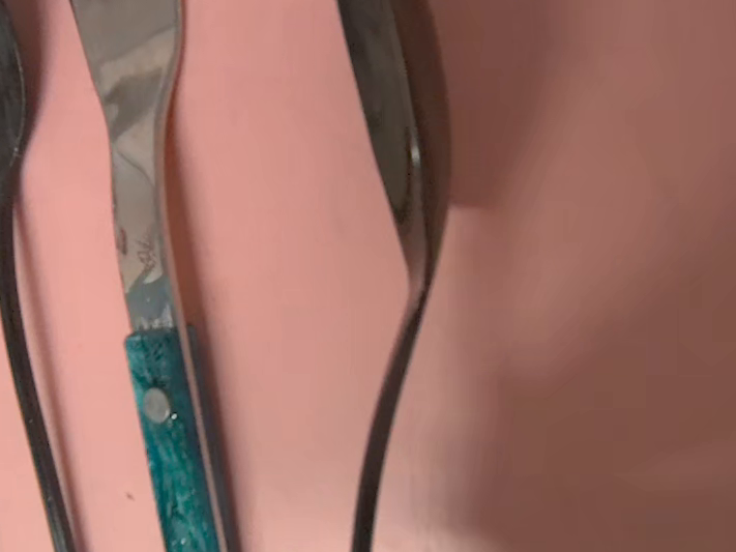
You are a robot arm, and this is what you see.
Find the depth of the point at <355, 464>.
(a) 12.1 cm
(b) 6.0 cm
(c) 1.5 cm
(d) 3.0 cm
(a)
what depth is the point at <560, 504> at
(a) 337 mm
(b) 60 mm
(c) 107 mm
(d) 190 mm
(c)
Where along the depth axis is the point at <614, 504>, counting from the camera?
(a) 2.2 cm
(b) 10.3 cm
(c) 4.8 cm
(b)
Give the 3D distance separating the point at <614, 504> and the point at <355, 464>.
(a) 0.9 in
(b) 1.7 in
(b)
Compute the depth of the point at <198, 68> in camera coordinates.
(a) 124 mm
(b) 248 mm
(a)
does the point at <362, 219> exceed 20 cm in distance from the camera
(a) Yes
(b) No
(b)
